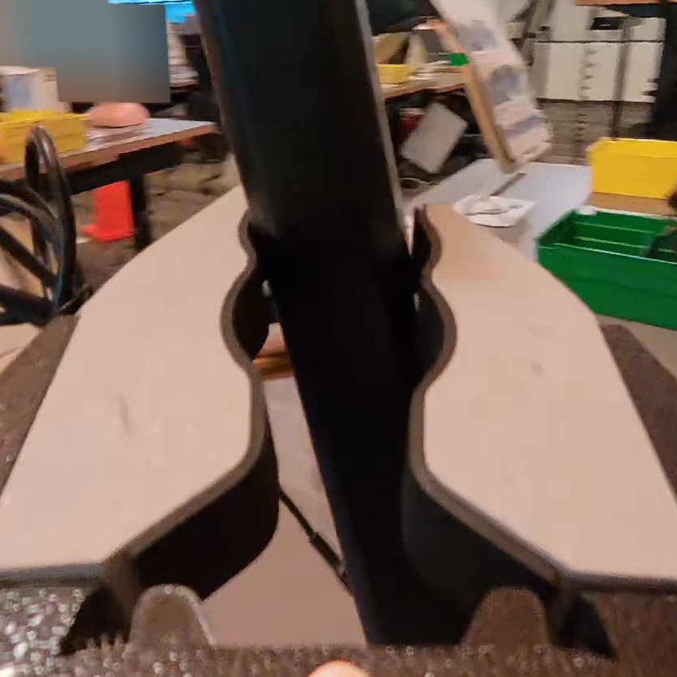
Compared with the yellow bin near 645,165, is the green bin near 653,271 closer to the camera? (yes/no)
yes
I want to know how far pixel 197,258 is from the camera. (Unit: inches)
4.1 inches
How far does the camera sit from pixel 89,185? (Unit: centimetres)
210.1 centimetres
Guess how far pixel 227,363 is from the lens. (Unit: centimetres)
8.6 centimetres
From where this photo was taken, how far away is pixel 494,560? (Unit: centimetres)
7.0 centimetres
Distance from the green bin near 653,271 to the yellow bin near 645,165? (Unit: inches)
28.3 inches
